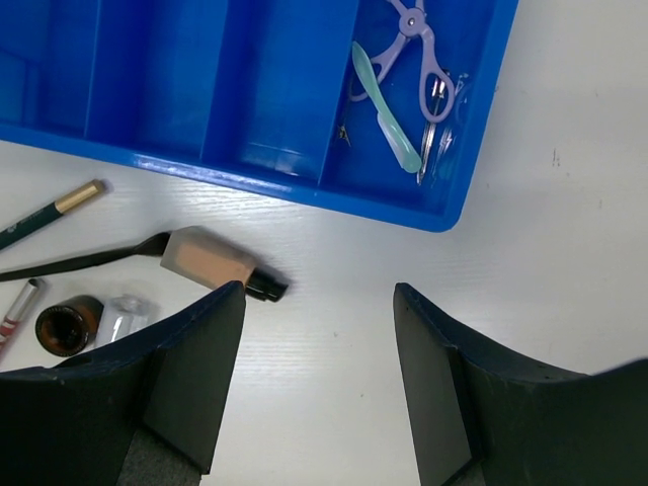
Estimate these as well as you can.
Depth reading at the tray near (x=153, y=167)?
approximately 248 millimeters
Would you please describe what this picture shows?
A dark two-fingered gripper is positioned near a blue divided tray holding a lavender tool and a mint green item, with several cosmetic-like items lying to the left.
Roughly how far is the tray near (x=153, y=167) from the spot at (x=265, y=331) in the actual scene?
approximately 171 millimeters
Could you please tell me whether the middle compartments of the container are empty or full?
They are empty.
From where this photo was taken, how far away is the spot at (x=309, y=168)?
approximately 324 millimeters
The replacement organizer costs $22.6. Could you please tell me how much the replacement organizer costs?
$22.6
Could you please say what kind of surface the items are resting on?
They are resting on a white, slightly glossy surface.
